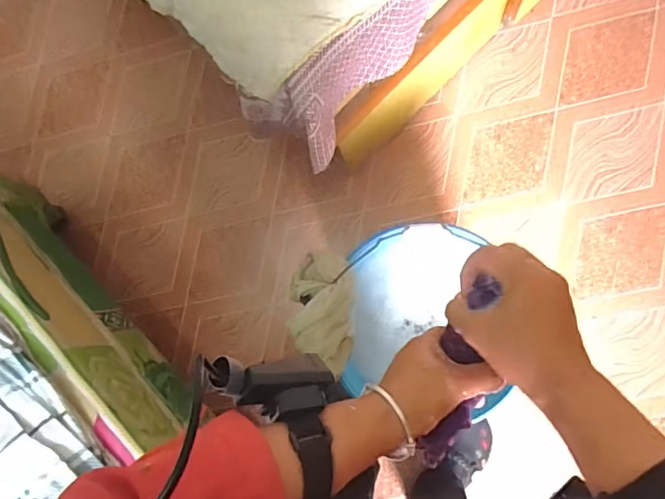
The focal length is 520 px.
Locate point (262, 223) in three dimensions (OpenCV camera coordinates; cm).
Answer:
(-16.1, -5.9, 117.3)

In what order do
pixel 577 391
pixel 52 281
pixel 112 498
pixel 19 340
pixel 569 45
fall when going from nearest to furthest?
pixel 112 498 → pixel 577 391 → pixel 19 340 → pixel 52 281 → pixel 569 45

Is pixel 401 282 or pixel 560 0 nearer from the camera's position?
pixel 401 282

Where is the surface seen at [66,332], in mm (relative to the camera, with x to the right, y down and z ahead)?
(-401, 125, 758)

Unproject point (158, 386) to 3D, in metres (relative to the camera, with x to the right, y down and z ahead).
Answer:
(-0.303, 0.237, 0.883)

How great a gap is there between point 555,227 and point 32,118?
1199mm

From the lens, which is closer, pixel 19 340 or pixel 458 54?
pixel 19 340

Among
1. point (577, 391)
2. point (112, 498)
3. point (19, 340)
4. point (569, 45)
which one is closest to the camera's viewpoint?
point (112, 498)

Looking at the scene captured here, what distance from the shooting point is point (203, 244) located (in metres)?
1.181

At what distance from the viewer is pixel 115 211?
46.70 inches

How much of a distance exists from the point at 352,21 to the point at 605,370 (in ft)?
2.848

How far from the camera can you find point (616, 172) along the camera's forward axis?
1.098m

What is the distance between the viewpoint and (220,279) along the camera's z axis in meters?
1.175

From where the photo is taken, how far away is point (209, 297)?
3.827 feet

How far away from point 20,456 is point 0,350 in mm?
143

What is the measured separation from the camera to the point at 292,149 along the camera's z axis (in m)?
1.161

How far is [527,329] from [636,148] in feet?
3.015

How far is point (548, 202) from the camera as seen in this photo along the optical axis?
43.76 inches

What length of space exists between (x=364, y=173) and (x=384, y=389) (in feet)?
2.653

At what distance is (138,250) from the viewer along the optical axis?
1186 mm

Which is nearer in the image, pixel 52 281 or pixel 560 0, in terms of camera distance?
pixel 52 281

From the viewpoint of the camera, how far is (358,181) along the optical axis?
1154 millimetres

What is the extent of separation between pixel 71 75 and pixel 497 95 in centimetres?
97.1
